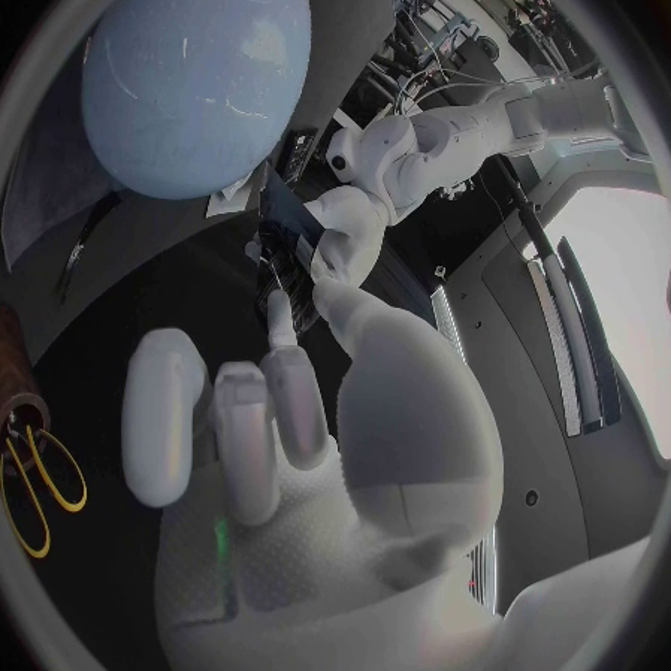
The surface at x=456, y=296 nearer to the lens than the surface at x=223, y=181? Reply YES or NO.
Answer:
NO
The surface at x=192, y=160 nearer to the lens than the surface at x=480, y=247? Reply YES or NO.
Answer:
YES
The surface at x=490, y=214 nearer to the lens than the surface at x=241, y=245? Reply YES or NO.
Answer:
NO
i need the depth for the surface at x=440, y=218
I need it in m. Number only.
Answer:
2.27
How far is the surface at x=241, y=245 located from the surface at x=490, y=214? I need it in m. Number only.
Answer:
2.81
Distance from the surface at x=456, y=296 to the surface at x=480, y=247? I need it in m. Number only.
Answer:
0.68
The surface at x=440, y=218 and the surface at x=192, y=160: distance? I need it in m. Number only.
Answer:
2.86
